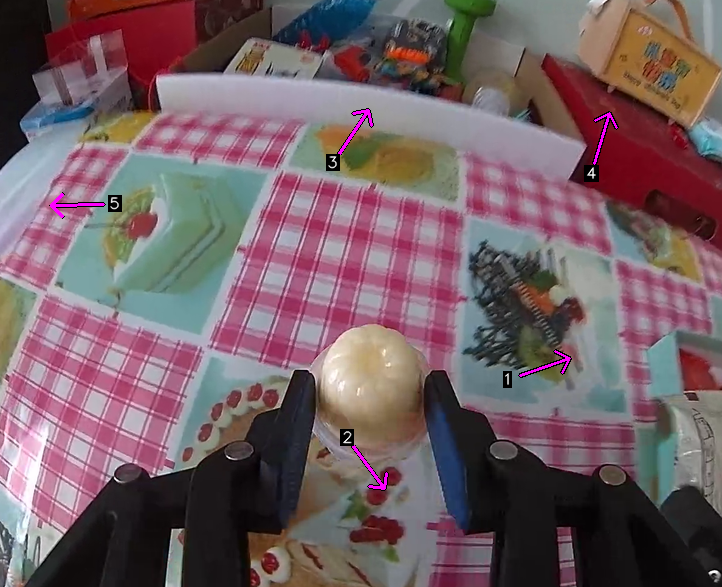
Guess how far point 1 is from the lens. 0.19 m
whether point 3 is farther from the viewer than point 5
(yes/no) Yes
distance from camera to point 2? 0.15 m
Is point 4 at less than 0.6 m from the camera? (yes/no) Yes
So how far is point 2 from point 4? 0.44 m
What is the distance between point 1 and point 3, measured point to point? 0.24 m
